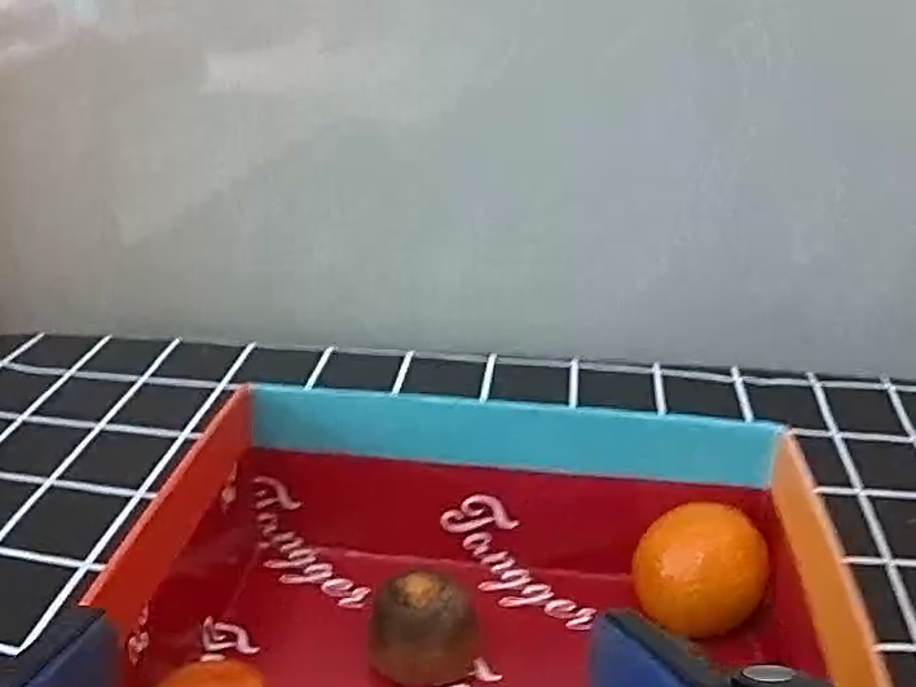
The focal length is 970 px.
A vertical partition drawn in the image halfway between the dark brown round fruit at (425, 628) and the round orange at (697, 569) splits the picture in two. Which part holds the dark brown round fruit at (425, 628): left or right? left
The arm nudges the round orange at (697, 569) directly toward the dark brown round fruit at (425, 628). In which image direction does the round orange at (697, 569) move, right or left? left
